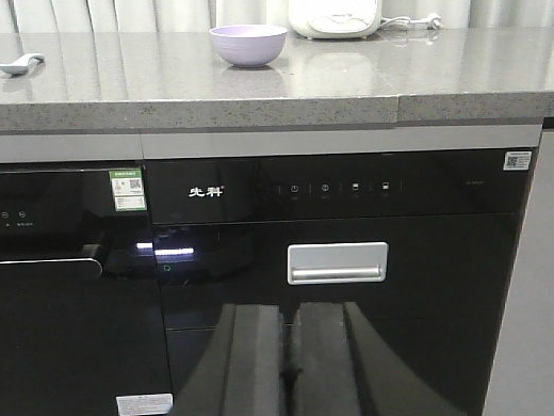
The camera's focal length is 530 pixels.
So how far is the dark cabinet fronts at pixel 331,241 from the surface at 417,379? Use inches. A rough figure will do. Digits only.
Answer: 30
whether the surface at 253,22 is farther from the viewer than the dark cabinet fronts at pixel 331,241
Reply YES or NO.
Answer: YES.
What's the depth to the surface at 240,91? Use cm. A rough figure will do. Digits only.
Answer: 77
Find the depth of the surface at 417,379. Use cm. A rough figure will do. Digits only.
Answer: 9
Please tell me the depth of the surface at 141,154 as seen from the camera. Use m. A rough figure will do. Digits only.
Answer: 0.77
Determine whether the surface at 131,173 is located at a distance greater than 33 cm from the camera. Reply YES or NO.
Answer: YES.
